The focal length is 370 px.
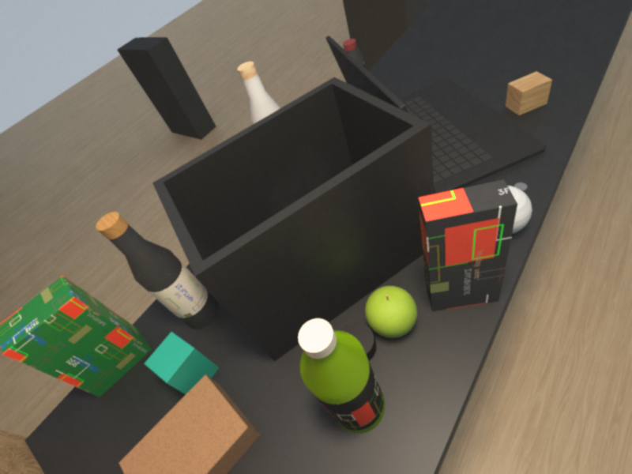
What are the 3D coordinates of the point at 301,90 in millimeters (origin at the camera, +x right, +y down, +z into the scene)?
(-102, -1026, 2555)

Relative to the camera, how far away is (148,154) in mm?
2565

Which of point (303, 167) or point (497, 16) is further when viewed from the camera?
point (497, 16)

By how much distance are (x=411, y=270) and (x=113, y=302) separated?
1.624 m

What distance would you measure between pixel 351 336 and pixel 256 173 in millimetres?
298

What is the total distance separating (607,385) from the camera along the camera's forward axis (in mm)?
994

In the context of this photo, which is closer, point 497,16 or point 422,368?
point 422,368

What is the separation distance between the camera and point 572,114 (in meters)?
0.667

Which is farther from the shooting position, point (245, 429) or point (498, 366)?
point (498, 366)

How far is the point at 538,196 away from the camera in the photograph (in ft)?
1.882

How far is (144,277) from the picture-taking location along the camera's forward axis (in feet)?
1.585

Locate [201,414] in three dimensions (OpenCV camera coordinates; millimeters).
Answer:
(-143, 221, 455)

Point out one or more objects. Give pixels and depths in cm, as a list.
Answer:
- block [528,92]: 67.3 cm
- box [73,338]: 48.8 cm
- bottle [340,376]: 32.1 cm

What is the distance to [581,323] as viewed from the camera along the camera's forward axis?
111.1 centimetres

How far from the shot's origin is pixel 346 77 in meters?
0.729

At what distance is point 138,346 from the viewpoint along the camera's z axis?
1.861ft

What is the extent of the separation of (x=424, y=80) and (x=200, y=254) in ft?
2.417

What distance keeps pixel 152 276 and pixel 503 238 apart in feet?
1.408
